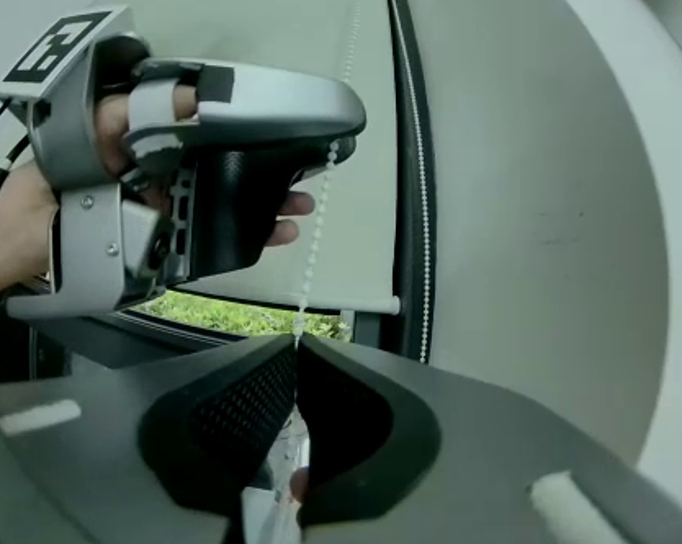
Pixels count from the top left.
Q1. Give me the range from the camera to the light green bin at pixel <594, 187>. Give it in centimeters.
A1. I don't see any light green bin in this image.

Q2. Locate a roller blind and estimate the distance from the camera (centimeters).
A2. <254, 54>, 27.1 centimetres

